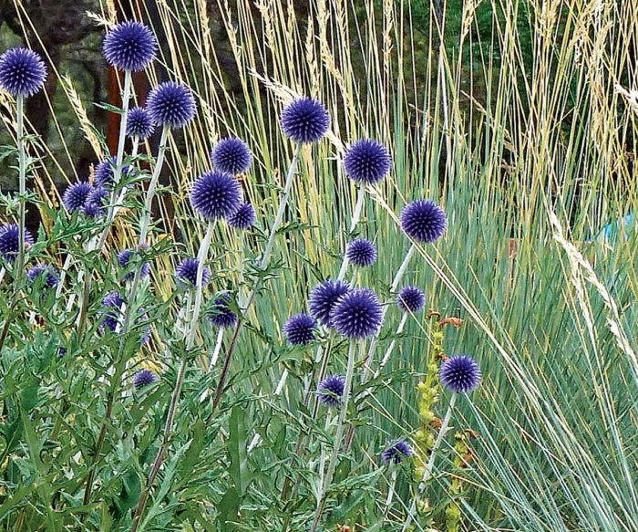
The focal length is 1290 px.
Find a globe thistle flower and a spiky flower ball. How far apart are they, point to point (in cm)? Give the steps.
Globe thistle flower: pixel (357, 314), depth ≈ 93.3 cm
Spiky flower ball: pixel (129, 46), depth ≈ 110.9 cm
Offset across the image ≈ 29.4 cm
Depth offset = 110.9 - 93.3 = 17.6 cm
Total distance = sqrt(offset across the image^2 + depth offset^2) = sqrt(29.4^2 + 17.6^2) = 34.3 cm
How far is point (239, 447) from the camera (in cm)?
88.7
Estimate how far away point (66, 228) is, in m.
0.937
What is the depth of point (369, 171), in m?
1.099
